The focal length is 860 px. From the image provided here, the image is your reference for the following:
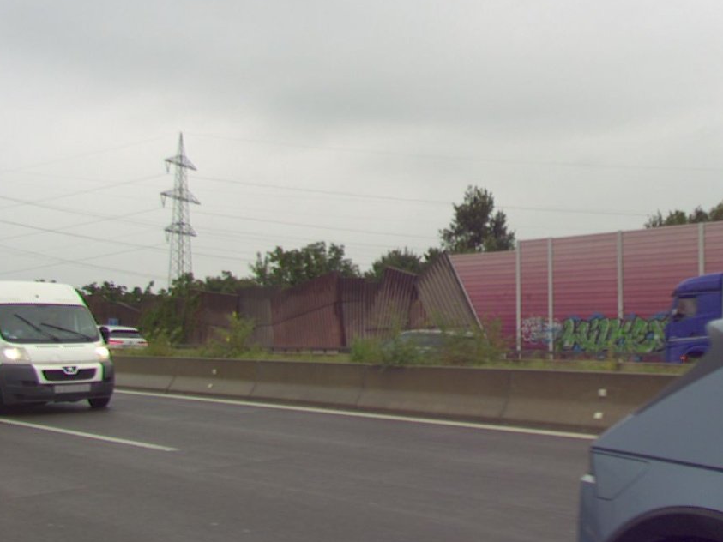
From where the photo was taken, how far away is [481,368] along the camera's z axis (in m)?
15.1

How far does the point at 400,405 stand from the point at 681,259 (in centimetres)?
2260

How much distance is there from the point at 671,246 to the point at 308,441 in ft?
86.0

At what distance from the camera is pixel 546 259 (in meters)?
39.2

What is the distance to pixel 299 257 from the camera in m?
67.3

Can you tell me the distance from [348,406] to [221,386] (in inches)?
179

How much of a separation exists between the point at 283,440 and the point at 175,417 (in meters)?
4.20

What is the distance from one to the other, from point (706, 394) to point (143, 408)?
49.4ft

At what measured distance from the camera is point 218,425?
13659 mm

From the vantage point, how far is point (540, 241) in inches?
1561

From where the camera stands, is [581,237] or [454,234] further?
[454,234]

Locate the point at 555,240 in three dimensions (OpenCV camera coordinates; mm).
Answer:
(8998, -1382, 38941)

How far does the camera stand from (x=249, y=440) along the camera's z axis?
38.9 feet

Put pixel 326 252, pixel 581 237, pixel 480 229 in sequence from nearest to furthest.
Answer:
1. pixel 581 237
2. pixel 480 229
3. pixel 326 252

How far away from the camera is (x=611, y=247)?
36296mm

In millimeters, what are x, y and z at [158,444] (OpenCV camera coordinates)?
(-2601, 2213, 11641)

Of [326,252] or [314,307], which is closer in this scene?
[314,307]

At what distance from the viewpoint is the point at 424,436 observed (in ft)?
38.1

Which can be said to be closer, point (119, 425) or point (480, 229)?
point (119, 425)

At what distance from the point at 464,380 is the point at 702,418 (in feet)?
33.8

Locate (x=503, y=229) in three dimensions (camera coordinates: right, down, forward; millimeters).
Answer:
(9415, -2712, 56009)

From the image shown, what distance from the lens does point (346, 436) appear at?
471 inches

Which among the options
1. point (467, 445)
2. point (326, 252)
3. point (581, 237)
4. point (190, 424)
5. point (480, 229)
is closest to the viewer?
point (467, 445)
